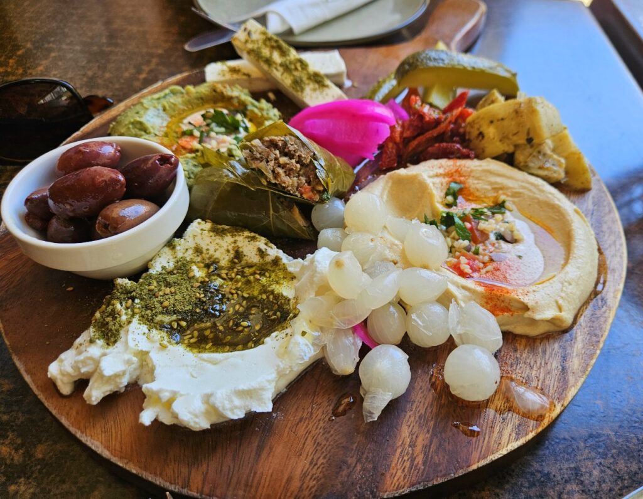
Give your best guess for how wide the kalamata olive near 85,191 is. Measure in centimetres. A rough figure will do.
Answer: About 2 cm
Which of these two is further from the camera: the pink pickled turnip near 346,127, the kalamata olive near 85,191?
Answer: The pink pickled turnip
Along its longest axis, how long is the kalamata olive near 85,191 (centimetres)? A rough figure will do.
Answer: About 3 cm
